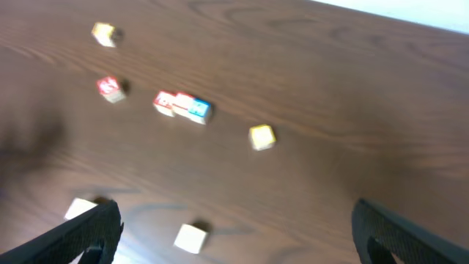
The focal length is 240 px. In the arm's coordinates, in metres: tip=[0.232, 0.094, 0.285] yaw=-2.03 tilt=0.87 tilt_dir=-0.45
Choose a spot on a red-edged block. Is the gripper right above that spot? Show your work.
Red-edged block: pixel (110, 88)
Where the gripper would land: (234, 236)
Gap right in the image ≈ -0.228 m
Gap up in the image ≈ 0.245 m
Image right, in the arm's axes = (cos(yaw), sin(yaw)) = (cos(-2.03), sin(-2.03)) = (-0.443, -0.896)
Image up, in the arm's axes = (-sin(yaw), cos(yaw)) = (0.896, -0.443)
Move = gap right × image right + gap up × image up = -0.228 × (-0.443, -0.896) + 0.245 × (0.896, -0.443) = (0.321, 0.096) m
Target = tip + move = (0.232, 0.094) + (0.321, 0.096) = (0.553, 0.190) m
Length of the move = √(0.321² + 0.096²) = 0.335 m
Lined up (within 0.02 m)? 0.335 ≥ 0.02, so no
